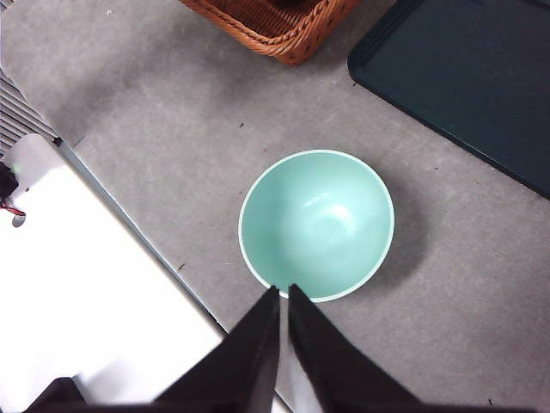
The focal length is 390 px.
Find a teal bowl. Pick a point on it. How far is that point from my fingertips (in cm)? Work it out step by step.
Where the fingertips would meet: pixel (285, 298), depth: about 12.3 cm
Teal bowl: pixel (315, 219), depth: about 34.2 cm
Forward = object depth - fingertip depth = 34.2 - 12.3 = 21.9 cm
Right of the fingertips: about 2.9 cm
Down from the fingertips: about -1.7 cm
Total distance = sqrt(forward^2 + right^2 + down^2) = sqrt(21.9^2 + 2.9^2 + (-1.7)^2) = 22.2 cm
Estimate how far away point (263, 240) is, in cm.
32.1
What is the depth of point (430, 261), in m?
0.31
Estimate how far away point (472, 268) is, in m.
0.30
